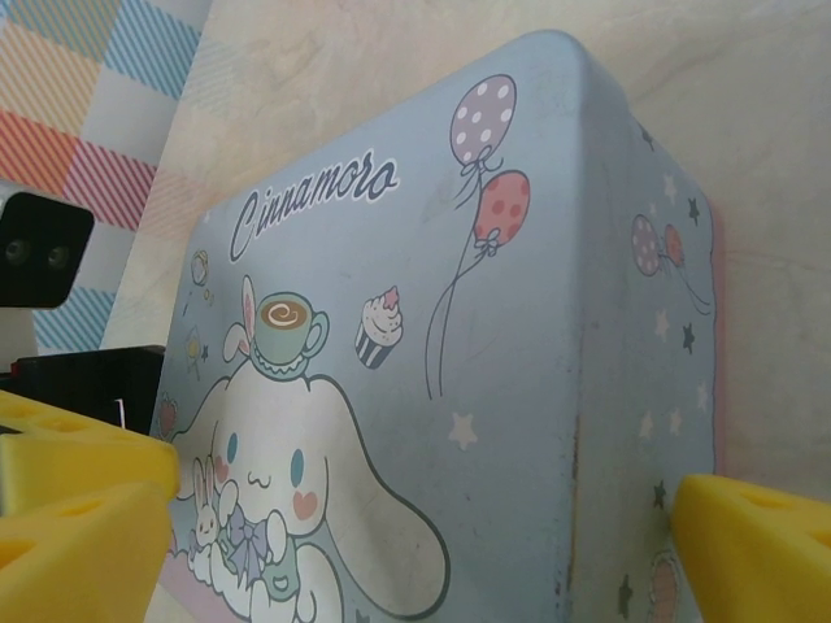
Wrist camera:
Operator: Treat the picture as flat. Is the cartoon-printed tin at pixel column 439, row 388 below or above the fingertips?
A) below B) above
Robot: B
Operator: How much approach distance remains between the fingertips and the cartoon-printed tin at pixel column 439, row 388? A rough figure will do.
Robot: 6 mm
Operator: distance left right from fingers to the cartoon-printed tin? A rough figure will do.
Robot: 4 mm to the right
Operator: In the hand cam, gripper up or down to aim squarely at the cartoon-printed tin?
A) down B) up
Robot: B
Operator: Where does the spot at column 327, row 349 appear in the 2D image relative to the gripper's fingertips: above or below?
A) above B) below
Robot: A
